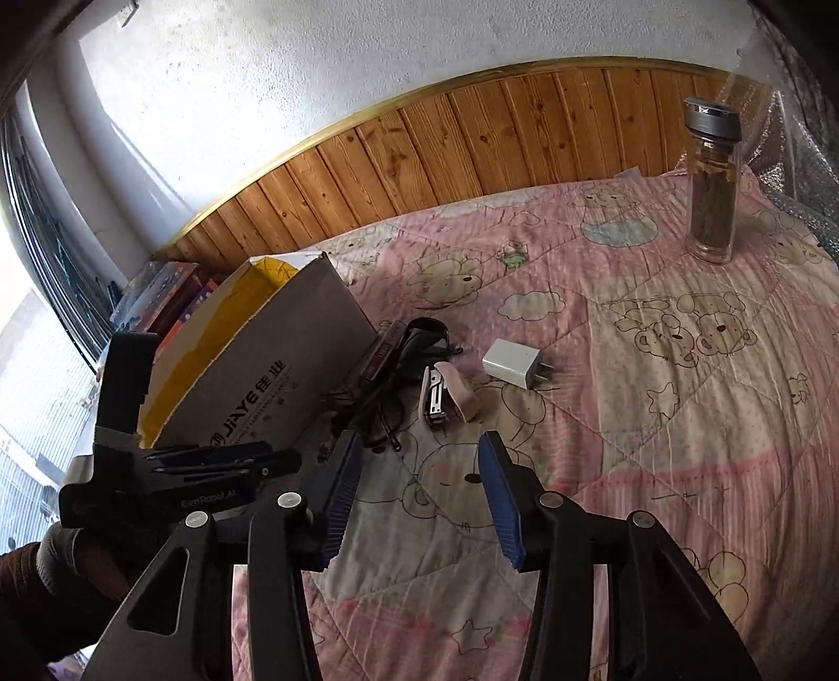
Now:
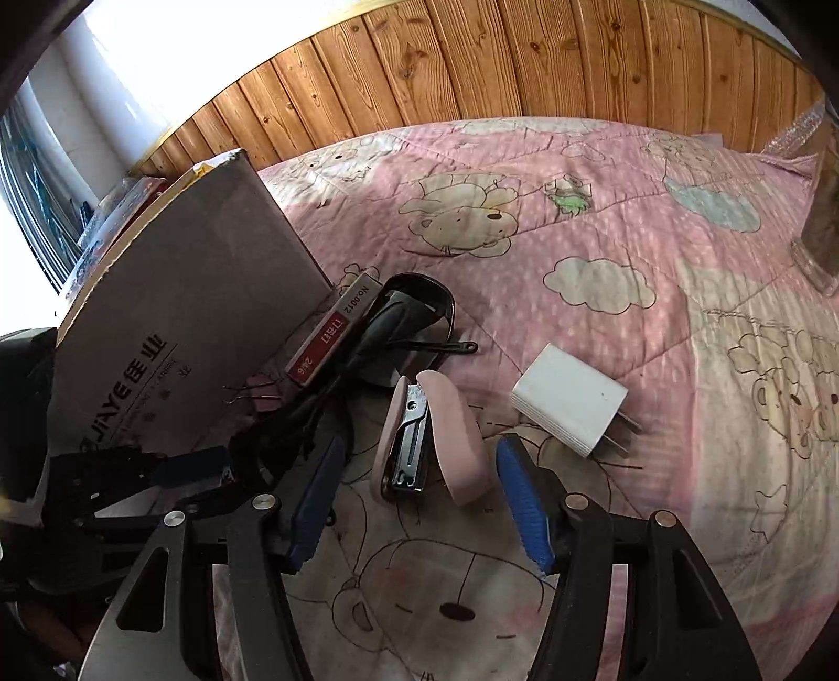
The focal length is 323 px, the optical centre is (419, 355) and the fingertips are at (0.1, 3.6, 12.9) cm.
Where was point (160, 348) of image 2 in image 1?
[281, 368]
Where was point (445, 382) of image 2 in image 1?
[449, 365]
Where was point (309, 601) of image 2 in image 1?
[386, 501]
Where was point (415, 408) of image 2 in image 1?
[435, 379]
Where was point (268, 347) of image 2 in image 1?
[340, 372]
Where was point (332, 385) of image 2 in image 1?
[389, 381]
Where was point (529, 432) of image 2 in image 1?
[496, 383]
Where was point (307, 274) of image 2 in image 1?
[364, 326]
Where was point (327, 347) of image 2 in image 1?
[382, 358]
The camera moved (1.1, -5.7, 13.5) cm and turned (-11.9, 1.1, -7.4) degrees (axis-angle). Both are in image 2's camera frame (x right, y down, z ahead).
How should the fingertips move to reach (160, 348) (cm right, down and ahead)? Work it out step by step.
In image 1: (281, 368)
Lens distortion: too large to triangulate
Estimated depth: about 13.9 cm
Right of the camera: about -14.6 cm
Down from the camera: about -0.4 cm
Offset = (right, down, depth) - fingertips = (-14.6, -0.4, 13.9) - (0.1, 3.6, 12.9) = (-14.7, -4.0, 1.0) cm
Is that point where the fingertips would close? no
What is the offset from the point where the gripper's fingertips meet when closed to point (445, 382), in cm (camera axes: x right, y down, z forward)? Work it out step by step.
In image 1: (449, 365)
Lens distortion: small
With the camera's turn undone = (449, 365) rotated by (11.9, -1.1, 7.4) degrees = (446, 301)
Shift in y = 301 - 382 = -81 px
Pixels from centre = 301 - 355 = -54 px
Depth = (focal length * move down - pixels from centre * move ahead) / shift = (323 * (-5.7) - (-54) * 13.5) / (-81) = (-1841.1 - (-729)) / (-81) = -1112.1 / (-81) = 13.7 cm
Right of the camera = (x - centre x) * depth / focal length = (445 - 419) * 13.7 / 323 = 1.1 cm
Down from the camera = (y - centre y) * depth / focal length = (382 - 355) * 13.7 / 323 = 1.1 cm
Offset = (right, down, depth) - fingertips = (1.1, 1.1, 13.7) - (0.1, 3.6, 12.9) = (1.0, -2.5, 0.8) cm
Is that point where the fingertips would close? no
